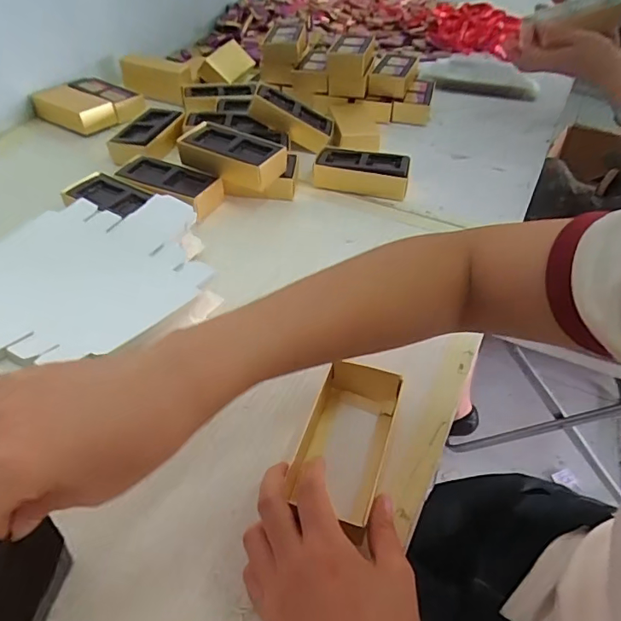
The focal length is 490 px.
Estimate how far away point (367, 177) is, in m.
0.596
